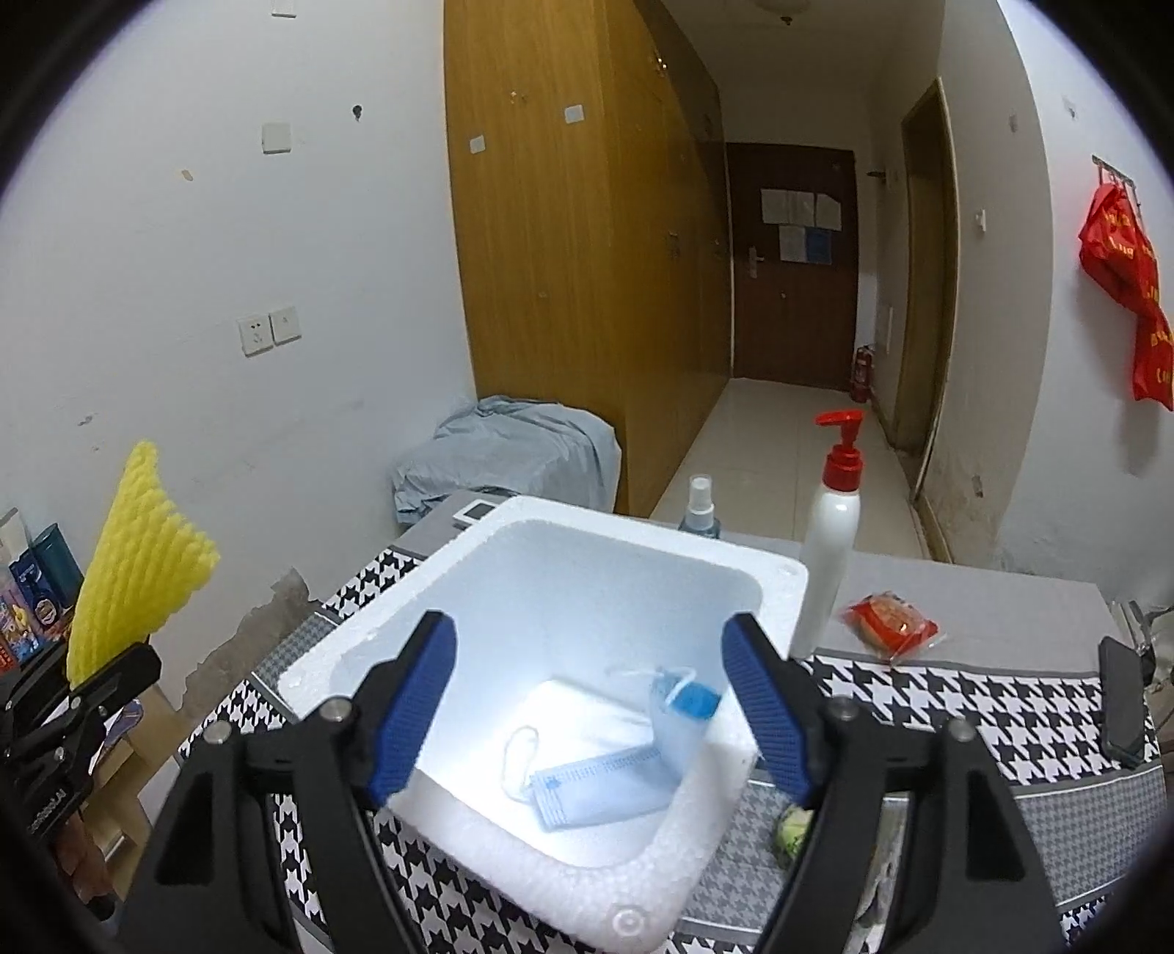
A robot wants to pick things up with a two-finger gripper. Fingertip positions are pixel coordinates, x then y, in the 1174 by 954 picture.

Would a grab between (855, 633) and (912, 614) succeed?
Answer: Yes

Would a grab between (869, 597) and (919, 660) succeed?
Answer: Yes

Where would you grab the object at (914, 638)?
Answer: [[875, 666], [939, 631]]

